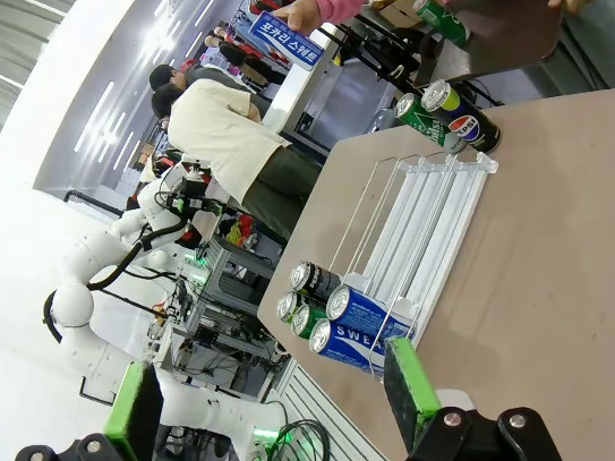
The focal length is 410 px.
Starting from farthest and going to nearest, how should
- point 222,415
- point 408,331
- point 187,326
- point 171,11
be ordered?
point 171,11
point 187,326
point 222,415
point 408,331

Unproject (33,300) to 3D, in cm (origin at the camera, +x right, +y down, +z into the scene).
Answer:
(-296.4, 73.4, 372.2)

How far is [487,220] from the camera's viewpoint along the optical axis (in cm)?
57.0

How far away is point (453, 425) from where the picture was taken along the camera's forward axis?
3.71 inches

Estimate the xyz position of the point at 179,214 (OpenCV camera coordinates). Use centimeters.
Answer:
(-34.1, -4.4, 106.5)

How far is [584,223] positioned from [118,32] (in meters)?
5.10

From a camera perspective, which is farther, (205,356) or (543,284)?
(205,356)

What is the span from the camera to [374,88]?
11.036 feet

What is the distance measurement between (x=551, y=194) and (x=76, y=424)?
4.01 metres

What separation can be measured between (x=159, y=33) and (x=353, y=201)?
512.1 cm

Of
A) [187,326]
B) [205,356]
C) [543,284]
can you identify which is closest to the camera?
[543,284]

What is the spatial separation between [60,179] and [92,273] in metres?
4.38

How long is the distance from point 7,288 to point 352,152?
4.27 meters

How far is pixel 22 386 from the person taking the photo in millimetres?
3098

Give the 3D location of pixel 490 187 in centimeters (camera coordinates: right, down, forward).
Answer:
(28.2, -6.8, 59.0)

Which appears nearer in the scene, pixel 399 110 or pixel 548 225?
pixel 548 225

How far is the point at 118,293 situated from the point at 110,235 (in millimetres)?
2669

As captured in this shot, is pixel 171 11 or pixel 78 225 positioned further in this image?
pixel 171 11

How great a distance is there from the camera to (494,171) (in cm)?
59.6

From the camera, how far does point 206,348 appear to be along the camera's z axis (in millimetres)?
3136

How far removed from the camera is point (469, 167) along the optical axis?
2.097 feet

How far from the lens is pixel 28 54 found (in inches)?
146.71

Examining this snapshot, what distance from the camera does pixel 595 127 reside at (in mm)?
445
